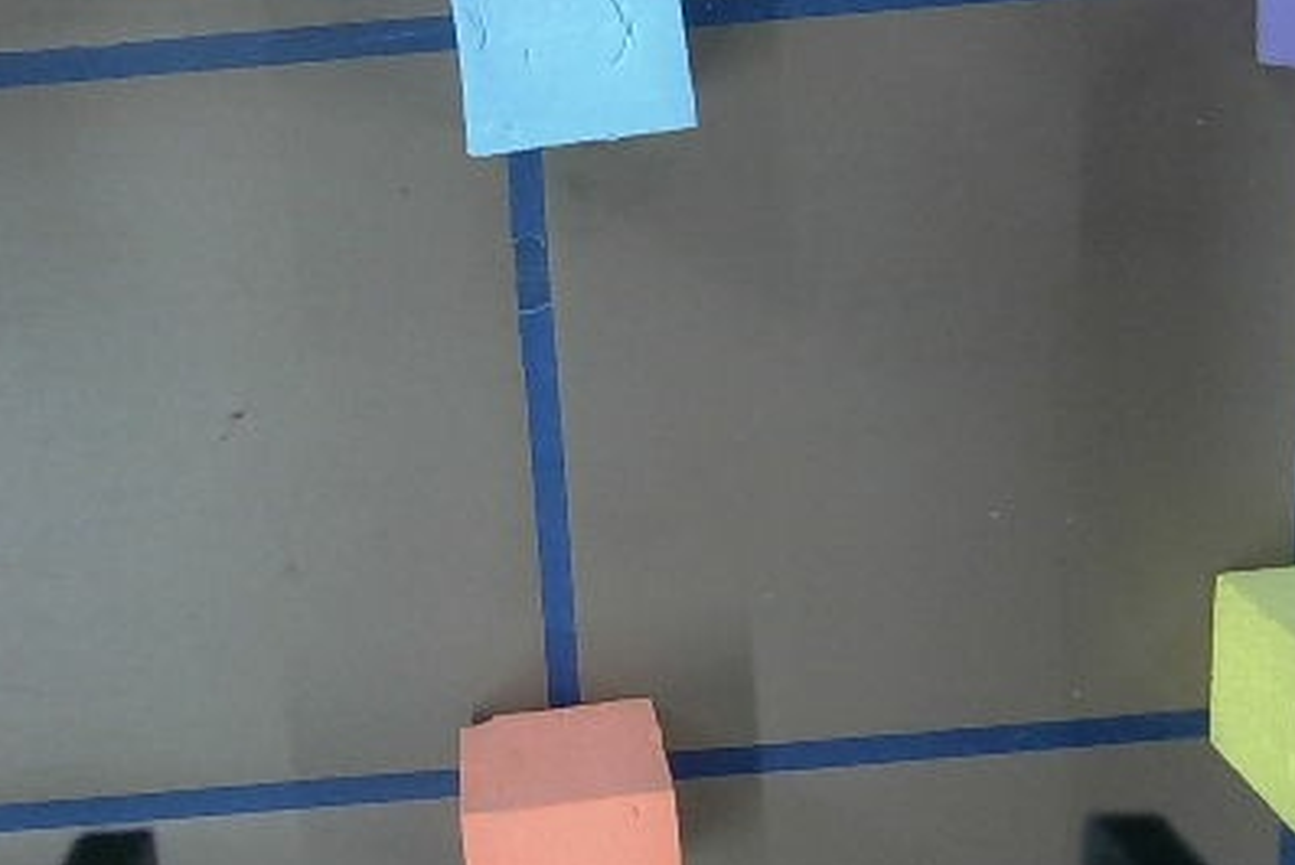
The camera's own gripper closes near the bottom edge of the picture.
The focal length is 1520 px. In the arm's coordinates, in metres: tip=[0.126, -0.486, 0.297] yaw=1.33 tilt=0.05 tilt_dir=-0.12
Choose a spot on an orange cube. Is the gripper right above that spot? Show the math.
Orange cube: at (569, 791)
Where the gripper would land: (534, 341)
Offset right in the image ~ 0.007 m
Offset up in the image ~ -0.123 m
Image right, in the arm's axes = (cos(yaw), sin(yaw)) = (cos(1.33), sin(1.33)) = (0.238, 0.971)
Image up, in the arm's axes = (-sin(yaw), cos(yaw)) = (-0.971, 0.238)
Move = offset right * image right + offset up * image up = 0.007 * (0.238, 0.971) + (-0.123) * (-0.971, 0.238) = (0.121, -0.022) m
Target = tip + move = (0.126, -0.486) + (0.121, -0.022) = (0.247, -0.508) m
Length of the move = sqrt(0.121**2 + (-0.022)**2) = 0.123 m
Lined up (within 0.02 m)? 0.123 >= 0.02, so no
